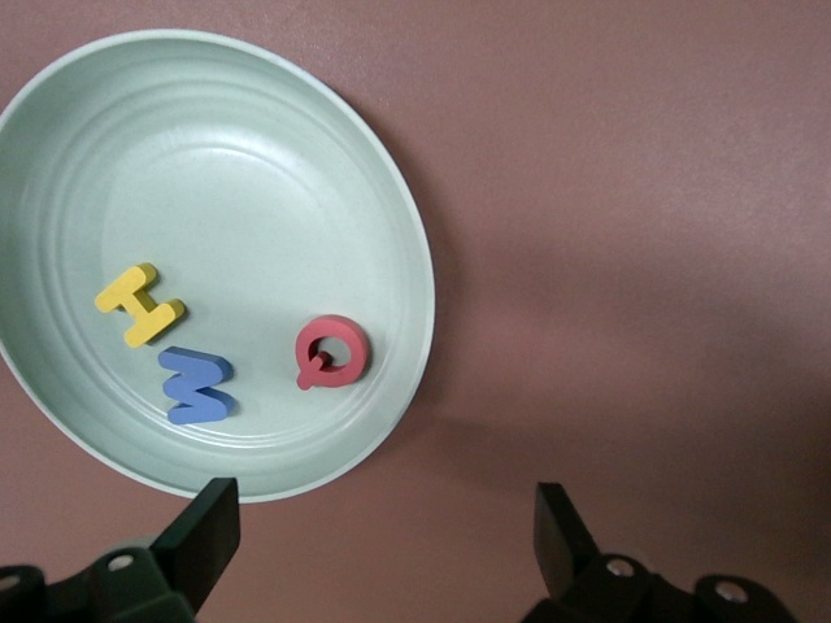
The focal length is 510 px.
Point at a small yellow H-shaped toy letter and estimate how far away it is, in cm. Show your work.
Pixel: (125, 292)
Edge pixels: (118, 279), (161, 331)
Size in pixels = √((161 - 118)² + (331 - 279)²) = 67 px
Actual size ≈ 3.0 cm
Distance = focal length · actual size / size in pixels = 510 · 3.0 / 67 = 22.8 cm
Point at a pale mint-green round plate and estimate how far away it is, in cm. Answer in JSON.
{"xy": [183, 152], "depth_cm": 21.5}
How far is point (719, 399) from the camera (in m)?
0.23
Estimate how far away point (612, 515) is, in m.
0.25
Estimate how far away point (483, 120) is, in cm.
20.4
